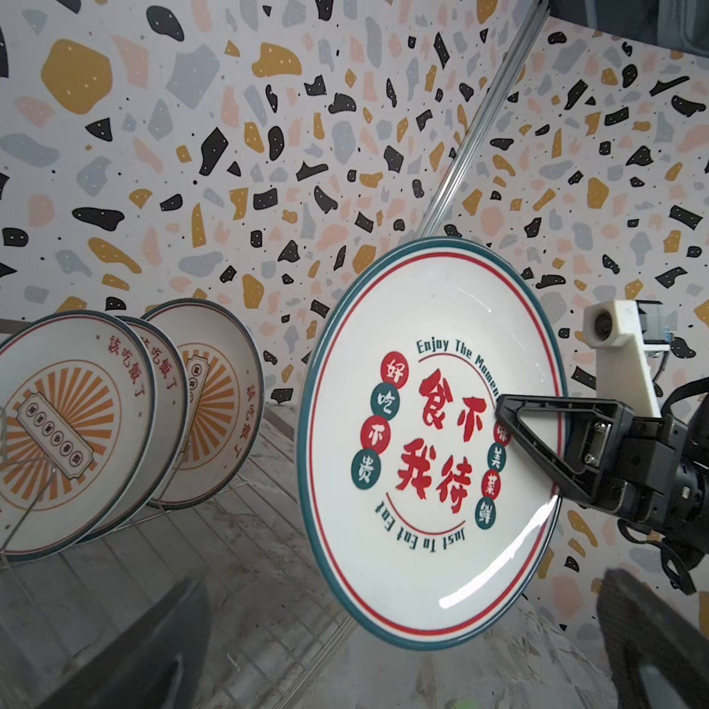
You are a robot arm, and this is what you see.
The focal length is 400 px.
the plate seen at (431, 508) lateral displacement relative to the gripper:
1.8 cm right.
end effector tip to the dish rack seen at (2, 624) distance:
34.2 cm.
the plate seen at (431, 508) depth along approach from the gripper tips:
10.3 cm.
